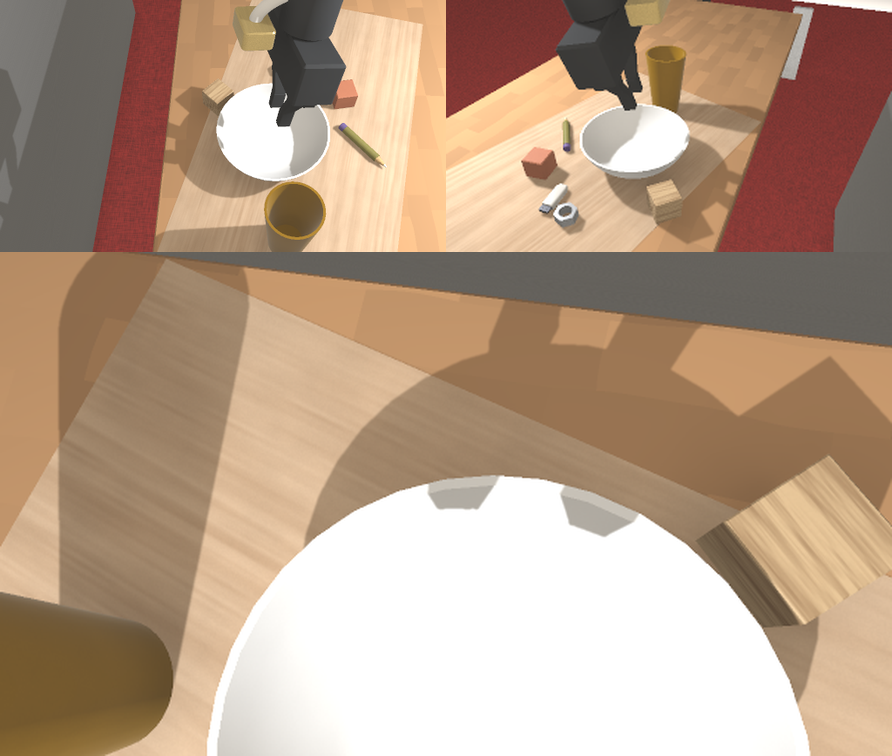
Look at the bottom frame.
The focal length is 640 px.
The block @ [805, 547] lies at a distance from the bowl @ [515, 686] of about 96 millimeters.
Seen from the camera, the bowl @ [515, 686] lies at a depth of 213 millimeters.
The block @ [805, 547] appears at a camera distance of 181 millimeters.
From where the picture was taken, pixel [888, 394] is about 221 millimeters away.
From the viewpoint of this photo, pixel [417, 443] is 241 millimeters away.
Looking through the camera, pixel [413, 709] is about 216 millimeters away.
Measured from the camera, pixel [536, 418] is 237 millimeters away.
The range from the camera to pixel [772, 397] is 226 millimeters.
